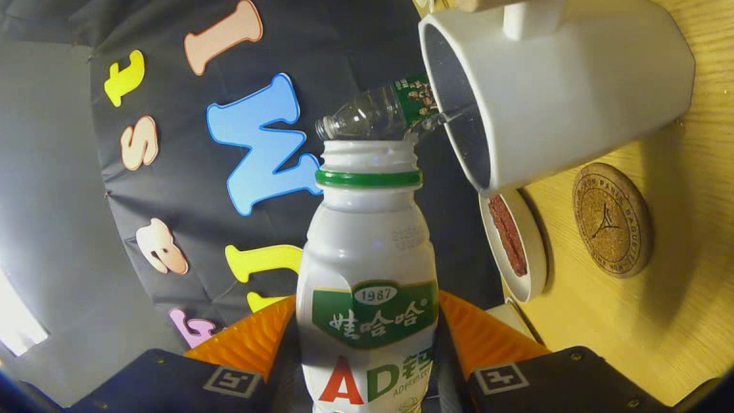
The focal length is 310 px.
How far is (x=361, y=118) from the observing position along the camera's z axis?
345mm

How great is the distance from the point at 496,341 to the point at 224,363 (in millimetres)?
92

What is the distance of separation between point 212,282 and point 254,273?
181 mm

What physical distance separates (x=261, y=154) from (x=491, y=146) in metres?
0.761

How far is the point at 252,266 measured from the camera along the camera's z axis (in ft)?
2.817

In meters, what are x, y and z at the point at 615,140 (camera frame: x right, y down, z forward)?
(0.091, -0.024, 0.086)

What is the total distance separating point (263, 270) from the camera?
33.67 inches

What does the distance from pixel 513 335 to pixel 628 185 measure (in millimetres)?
142

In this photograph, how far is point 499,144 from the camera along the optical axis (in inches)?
3.43

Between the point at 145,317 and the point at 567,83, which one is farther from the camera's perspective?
the point at 145,317

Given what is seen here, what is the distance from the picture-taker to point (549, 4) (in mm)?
54

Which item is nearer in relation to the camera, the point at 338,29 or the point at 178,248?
the point at 338,29

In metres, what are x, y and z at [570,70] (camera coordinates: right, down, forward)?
(0.062, -0.045, 0.072)

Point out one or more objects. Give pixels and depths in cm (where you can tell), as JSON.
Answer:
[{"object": "wooden table", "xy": [719, 215]}, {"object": "small white dish", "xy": [516, 243]}, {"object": "small white juice bottle", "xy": [369, 289], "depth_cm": 10.3}, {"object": "round cork coaster", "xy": [613, 219], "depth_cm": 17.6}, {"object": "clear plastic bottle", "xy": [377, 109]}, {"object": "white cup", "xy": [564, 89], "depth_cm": 7.5}]

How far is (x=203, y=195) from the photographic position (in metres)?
0.828

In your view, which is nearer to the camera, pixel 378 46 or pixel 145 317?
pixel 378 46

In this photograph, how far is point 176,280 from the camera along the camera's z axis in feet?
3.060

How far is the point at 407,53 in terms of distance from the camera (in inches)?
25.57
